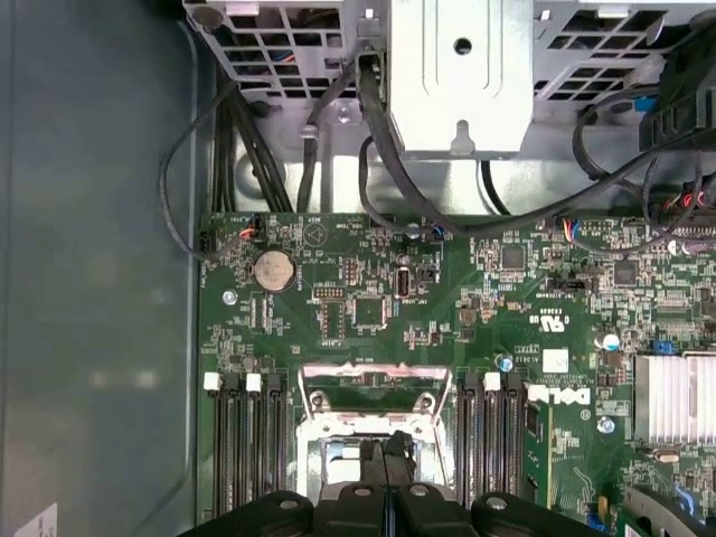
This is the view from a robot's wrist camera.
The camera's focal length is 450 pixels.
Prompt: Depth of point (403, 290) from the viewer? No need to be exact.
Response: From the lens, point (403, 290) is about 0.22 m away.

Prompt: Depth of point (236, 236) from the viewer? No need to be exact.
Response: From the lens, point (236, 236) is about 0.22 m away.

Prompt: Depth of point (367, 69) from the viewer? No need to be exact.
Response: From the lens, point (367, 69) is about 0.17 m away.

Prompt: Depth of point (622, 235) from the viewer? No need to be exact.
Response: From the lens, point (622, 235) is about 0.23 m away.

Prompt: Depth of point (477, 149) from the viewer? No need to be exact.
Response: From the lens, point (477, 149) is about 0.15 m away.

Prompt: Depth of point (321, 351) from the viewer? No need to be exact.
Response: From the lens, point (321, 351) is about 0.23 m away.

